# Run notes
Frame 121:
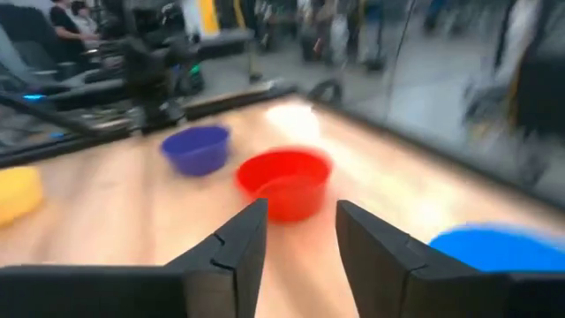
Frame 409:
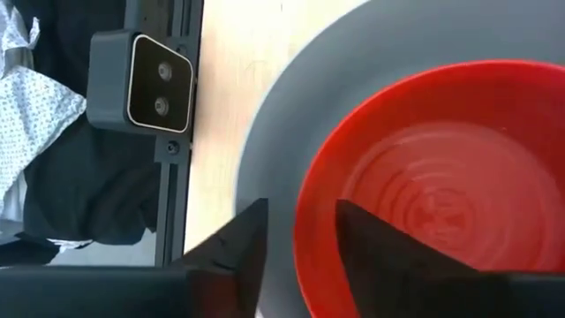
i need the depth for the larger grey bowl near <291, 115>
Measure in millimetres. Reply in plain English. Measured from the camera, the larger grey bowl near <291, 115> is 109 millimeters away.
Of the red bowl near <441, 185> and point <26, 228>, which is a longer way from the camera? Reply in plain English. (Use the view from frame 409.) Seen from the camera, of the red bowl near <441, 185> and point <26, 228> the further one is point <26, 228>.
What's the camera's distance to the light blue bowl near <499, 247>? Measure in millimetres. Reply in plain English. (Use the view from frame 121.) The distance between the lens and the light blue bowl near <499, 247> is 230 millimeters.
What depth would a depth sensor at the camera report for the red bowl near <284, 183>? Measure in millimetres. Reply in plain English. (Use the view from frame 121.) The range from the camera to the red bowl near <284, 183> is 402 millimeters.
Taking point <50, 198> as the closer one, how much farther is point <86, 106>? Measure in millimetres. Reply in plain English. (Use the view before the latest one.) From the viewpoint, point <86, 106> is farther than point <50, 198> by approximately 493 millimeters.
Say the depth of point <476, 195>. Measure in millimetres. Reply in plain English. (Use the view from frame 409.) The camera depth at point <476, 195> is 121 millimeters.
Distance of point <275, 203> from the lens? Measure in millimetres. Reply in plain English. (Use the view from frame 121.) As far as I can tell, point <275, 203> is 337 millimeters from the camera.
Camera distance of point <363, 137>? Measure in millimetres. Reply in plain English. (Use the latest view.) Point <363, 137> lies at roughly 110 millimeters from the camera.
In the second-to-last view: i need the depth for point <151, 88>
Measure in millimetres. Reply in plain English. The range from the camera to point <151, 88> is 651 millimeters.
